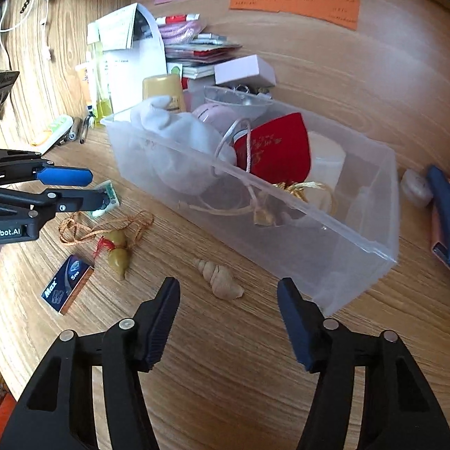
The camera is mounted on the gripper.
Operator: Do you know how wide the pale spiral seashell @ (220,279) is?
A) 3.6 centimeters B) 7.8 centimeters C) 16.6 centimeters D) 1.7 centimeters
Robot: D)
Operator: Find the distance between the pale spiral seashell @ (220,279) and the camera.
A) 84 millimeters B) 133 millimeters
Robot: B)
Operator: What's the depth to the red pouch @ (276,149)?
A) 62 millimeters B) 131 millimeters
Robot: B)
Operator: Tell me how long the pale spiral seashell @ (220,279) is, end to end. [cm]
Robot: 3.1 centimeters
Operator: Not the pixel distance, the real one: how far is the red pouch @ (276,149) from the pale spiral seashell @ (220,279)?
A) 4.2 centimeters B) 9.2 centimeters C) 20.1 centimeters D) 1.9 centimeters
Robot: B)
